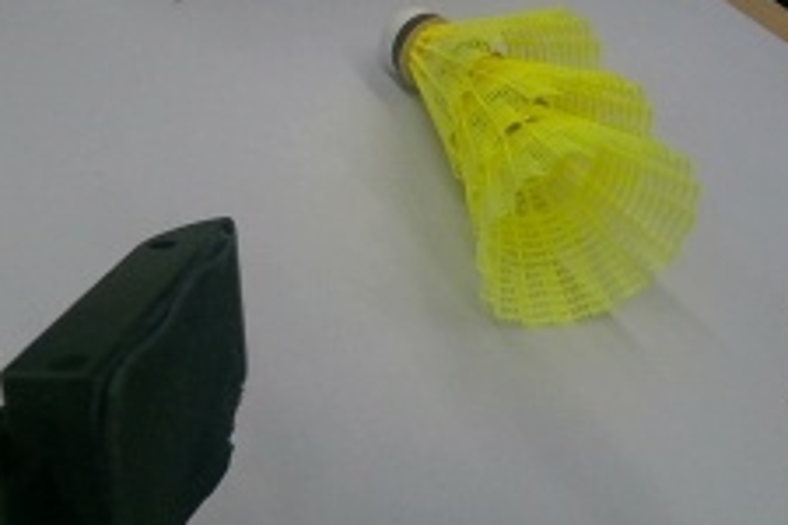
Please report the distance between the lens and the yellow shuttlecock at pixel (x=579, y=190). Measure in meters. 0.236 meters
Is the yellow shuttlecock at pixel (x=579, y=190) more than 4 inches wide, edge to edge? No
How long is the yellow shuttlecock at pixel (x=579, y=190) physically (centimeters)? 10.0 centimeters
